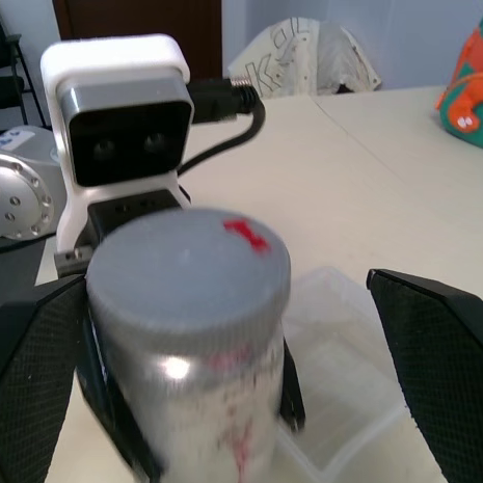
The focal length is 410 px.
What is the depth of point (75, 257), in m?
0.153
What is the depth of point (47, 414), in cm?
7.2
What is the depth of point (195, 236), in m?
0.103
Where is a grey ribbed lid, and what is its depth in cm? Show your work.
Location: (184, 280)
Endpoints: (87, 281), (289, 281)
Span in the image = 289 - 87 = 202 px
Actual span ≈ 4.5 cm
Depth = focal length * actual span / span in the image = 410 * 4.5 / 202 = 9.1 cm
